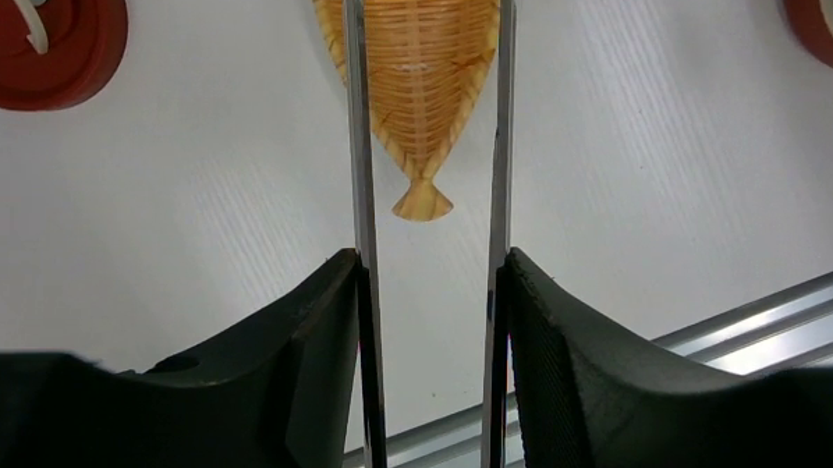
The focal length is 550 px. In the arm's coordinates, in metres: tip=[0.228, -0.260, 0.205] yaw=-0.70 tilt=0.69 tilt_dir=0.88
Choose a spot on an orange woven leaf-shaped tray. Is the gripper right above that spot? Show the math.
Orange woven leaf-shaped tray: pixel (429, 45)
Where the gripper would land: (434, 179)
Gap right in the image: about -0.003 m
Gap up in the image: about 0.072 m
Image right, in the arm's axes = (cos(yaw), sin(yaw)) = (cos(-0.70), sin(-0.70)) = (0.765, -0.644)
Image up, in the arm's axes = (-sin(yaw), cos(yaw)) = (0.644, 0.765)
Move = gap right * image right + gap up * image up = -0.003 * (0.765, -0.644) + 0.072 * (0.644, 0.765) = (0.044, 0.057) m
Goal = tip + move = (0.228, -0.260) + (0.044, 0.057) = (0.272, -0.203) m
Distance to move = sqrt(0.044^2 + 0.057^2) = 0.072 m
Lined up (within 0.02 m)? 0.072 >= 0.02, so no
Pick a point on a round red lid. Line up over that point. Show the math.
Round red lid: pixel (49, 2)
Where the gripper would land: (434, 179)
Gap right in the image: about -0.219 m
Gap up in the image: about 0.098 m
Image right, in the arm's axes = (cos(yaw), sin(yaw)) = (cos(-0.70), sin(-0.70)) = (0.765, -0.644)
Image up, in the arm's axes = (-sin(yaw), cos(yaw)) = (0.644, 0.765)
Move = gap right * image right + gap up * image up = -0.219 * (0.765, -0.644) + 0.098 * (0.644, 0.765) = (-0.104, 0.216) m
Goal = tip + move = (0.228, -0.260) + (-0.104, 0.216) = (0.124, -0.044) m
Distance to move = sqrt((-0.104)^2 + 0.216^2) = 0.240 m
Already lined up (within 0.02 m)? 0.240 >= 0.02, so no
